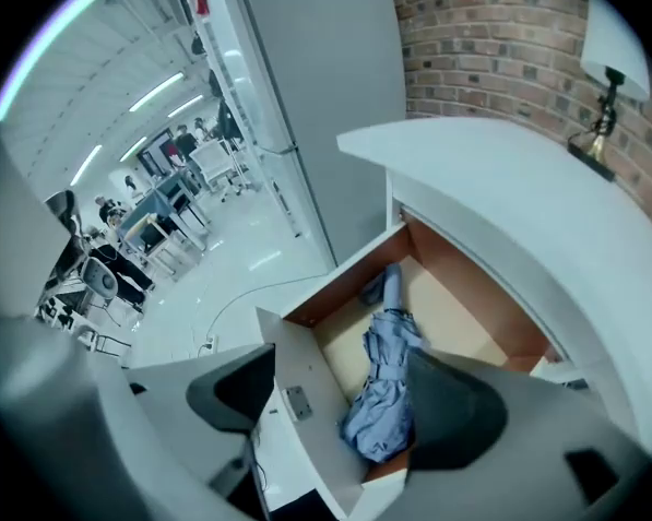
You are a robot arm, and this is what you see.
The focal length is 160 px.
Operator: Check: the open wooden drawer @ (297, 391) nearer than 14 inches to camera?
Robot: yes
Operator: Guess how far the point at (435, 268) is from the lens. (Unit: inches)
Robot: 9.7 inches
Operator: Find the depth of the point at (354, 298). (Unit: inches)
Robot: 12.6 inches
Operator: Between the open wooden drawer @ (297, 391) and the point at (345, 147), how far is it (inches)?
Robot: 11.7 inches
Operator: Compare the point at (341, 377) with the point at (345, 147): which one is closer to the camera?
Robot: the point at (345, 147)
